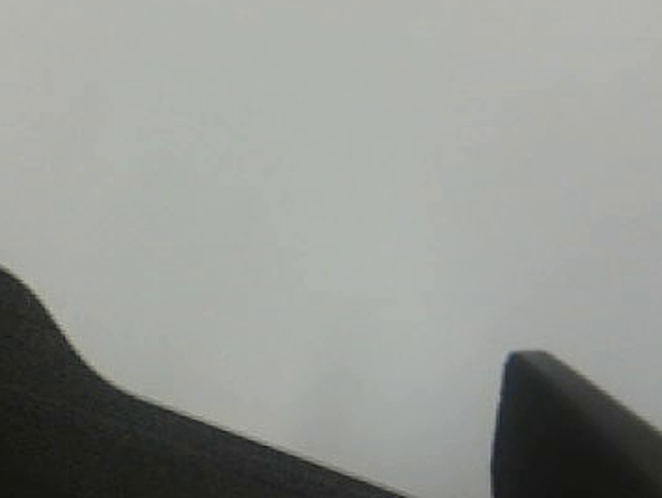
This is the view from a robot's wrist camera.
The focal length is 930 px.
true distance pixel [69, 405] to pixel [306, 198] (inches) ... 34.4
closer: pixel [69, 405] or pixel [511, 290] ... pixel [511, 290]
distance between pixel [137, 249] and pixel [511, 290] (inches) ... 4.9
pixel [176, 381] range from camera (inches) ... 11.7
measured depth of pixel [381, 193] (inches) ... 12.4
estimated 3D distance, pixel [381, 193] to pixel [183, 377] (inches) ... 3.5
